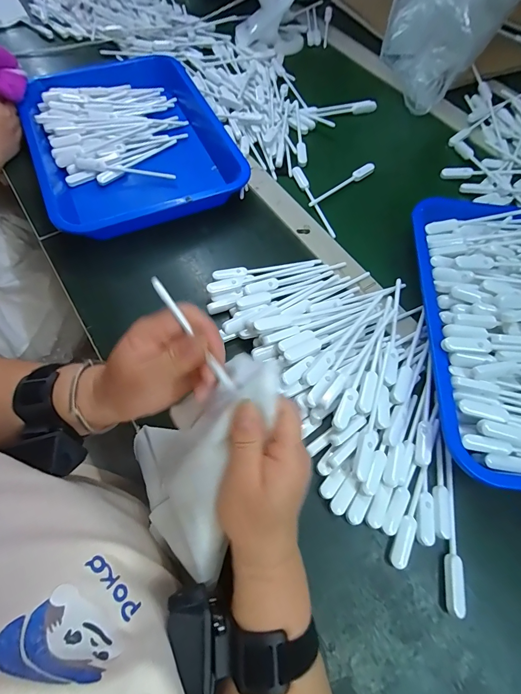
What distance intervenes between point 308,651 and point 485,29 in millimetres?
904

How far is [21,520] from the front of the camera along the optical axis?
0.694ft

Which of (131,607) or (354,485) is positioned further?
(354,485)

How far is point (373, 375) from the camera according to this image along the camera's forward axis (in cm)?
35.6

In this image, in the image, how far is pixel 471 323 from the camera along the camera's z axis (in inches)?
14.13

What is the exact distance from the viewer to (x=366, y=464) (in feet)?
1.057

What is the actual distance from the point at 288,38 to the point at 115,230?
0.622 metres

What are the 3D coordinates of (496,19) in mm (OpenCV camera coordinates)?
(413, -573, 611)

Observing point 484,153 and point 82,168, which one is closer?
point 82,168

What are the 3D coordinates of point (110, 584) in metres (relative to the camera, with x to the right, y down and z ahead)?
(-0.100, 0.158, 0.233)

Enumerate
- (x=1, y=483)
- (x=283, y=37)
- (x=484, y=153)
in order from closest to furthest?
(x=1, y=483) → (x=484, y=153) → (x=283, y=37)

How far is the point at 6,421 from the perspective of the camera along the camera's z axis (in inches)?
11.46

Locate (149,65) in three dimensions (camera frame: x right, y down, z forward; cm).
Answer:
(-18.9, -47.8, 59.3)

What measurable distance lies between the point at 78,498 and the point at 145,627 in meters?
0.099

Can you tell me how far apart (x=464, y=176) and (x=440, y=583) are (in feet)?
1.805

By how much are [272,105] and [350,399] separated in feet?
1.744

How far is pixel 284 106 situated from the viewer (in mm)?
593

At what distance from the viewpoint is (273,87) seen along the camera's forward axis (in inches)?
25.08

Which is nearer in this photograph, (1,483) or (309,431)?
(1,483)

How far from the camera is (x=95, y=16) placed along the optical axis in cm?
73.3

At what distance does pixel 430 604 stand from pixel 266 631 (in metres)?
0.167

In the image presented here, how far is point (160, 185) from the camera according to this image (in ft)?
1.675

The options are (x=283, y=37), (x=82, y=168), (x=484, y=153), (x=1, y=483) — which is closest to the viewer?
(x=1, y=483)
